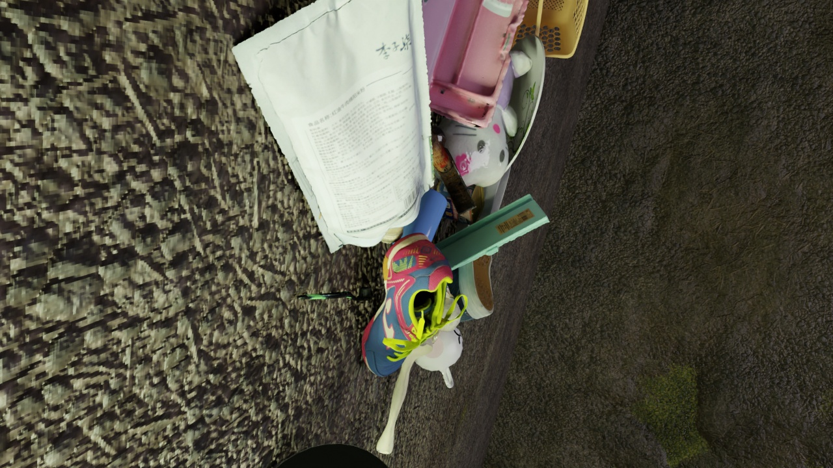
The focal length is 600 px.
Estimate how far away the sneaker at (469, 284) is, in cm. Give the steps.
Opposite edges: (476, 259), (476, 319)
Real size parallel to the image plane ≈ 10.4 cm
Size in pixels = 319 - 259 = 60 px
Depth = focal length * real size / size in pixels = 600 * 10.4 / 60 = 104.0 cm
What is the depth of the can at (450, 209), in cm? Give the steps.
Opposite edges: (434, 189), (484, 189)
Real size parallel to the image plane ≈ 7.8 cm
Size in pixels = 484 - 434 = 50 px
Depth = focal length * real size / size in pixels = 600 * 7.8 / 50 = 93.6 cm
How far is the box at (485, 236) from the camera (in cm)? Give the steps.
Opposite edges: (446, 259), (541, 208)
Real size parallel to the image plane ≈ 16.5 cm
Size in pixels = sqrt((541 - 446)^2 + (259 - 208)^2) = 108 px
Depth = focal length * real size / size in pixels = 600 * 16.5 / 108 = 91.7 cm
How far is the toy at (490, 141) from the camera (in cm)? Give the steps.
Opposite edges: (515, 50), (477, 186)
Real size parallel to the image plane ≈ 19.3 cm
Size in pixels = sqrt((515 - 477)^2 + (186 - 50)^2) = 141 px
Depth = focal length * real size / size in pixels = 600 * 19.3 / 141 = 82.1 cm
